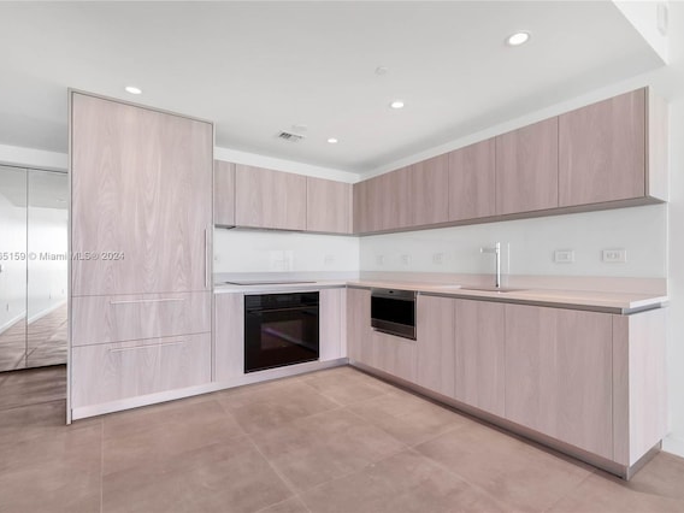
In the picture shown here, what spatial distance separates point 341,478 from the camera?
5.90 ft

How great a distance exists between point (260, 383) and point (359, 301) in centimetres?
122

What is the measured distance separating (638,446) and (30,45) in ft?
12.7

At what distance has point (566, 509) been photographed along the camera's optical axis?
1.51 m

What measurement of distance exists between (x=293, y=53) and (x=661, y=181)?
7.39 feet

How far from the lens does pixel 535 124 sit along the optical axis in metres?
2.34

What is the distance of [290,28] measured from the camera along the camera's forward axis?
5.87 feet

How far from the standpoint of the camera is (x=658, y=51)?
1924mm

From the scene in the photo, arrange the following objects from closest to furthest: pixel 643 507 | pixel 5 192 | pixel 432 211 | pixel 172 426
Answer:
pixel 643 507 → pixel 172 426 → pixel 432 211 → pixel 5 192

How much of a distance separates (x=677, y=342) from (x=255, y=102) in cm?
320

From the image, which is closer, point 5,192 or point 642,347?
point 642,347

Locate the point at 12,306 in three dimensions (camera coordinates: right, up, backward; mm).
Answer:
(-3617, -551, -3971)

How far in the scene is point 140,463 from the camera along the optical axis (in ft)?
6.53

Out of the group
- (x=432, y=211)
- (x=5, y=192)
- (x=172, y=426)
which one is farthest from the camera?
(x=5, y=192)

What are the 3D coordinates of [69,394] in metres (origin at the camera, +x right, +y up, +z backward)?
(-1.87, -0.95, -2.46)

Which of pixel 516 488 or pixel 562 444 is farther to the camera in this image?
pixel 562 444

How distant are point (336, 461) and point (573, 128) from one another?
2.47 metres

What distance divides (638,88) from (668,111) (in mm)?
226

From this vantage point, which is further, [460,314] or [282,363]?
[282,363]

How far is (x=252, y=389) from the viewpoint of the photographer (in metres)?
3.13

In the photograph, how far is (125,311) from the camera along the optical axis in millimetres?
2655

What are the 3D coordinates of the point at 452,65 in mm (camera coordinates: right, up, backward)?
(674, 1161, -2086)

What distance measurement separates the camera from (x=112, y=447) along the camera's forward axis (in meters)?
2.17
